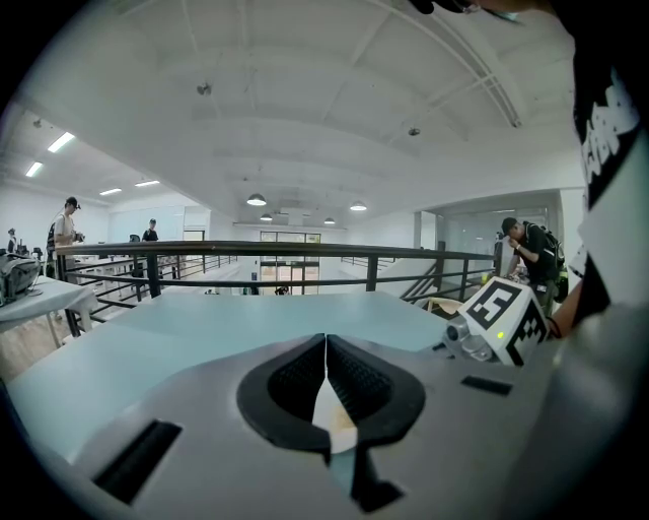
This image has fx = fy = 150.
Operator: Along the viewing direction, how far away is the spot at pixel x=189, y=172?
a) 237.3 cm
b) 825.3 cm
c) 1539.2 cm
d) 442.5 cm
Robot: a
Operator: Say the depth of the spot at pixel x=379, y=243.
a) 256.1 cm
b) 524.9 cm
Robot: b
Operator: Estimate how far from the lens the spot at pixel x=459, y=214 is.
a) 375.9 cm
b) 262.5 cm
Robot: a
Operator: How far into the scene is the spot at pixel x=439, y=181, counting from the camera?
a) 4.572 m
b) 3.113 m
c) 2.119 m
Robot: b
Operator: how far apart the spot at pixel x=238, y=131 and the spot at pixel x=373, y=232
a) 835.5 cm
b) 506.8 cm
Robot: b
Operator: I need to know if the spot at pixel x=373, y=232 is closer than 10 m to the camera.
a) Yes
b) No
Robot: a
